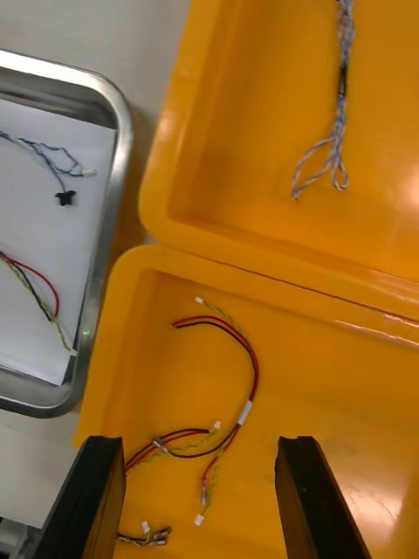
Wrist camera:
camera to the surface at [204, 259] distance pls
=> 203 mm.
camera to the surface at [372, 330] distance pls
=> 205 mm.
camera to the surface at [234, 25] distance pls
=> 237 mm.
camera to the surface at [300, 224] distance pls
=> 258 mm.
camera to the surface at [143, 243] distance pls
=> 272 mm.
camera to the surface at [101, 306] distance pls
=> 259 mm.
